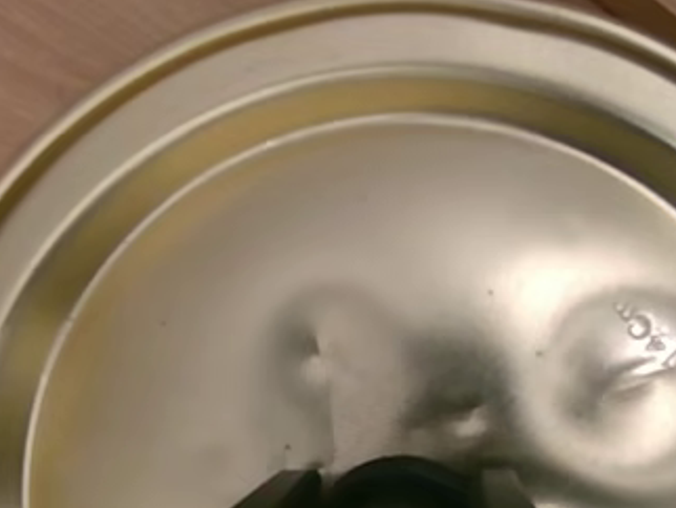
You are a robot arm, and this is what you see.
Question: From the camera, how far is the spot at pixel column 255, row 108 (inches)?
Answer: 5.2 inches.

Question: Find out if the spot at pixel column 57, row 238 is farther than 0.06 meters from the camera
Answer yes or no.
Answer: Yes.

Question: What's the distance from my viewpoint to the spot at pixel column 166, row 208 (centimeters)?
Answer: 13.6 centimeters.

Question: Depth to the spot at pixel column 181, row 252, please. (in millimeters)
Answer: 135 millimeters.

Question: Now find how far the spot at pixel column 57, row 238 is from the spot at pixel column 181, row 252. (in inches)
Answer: 0.8 inches.

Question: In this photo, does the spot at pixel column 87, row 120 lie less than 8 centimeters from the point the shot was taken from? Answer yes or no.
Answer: No.

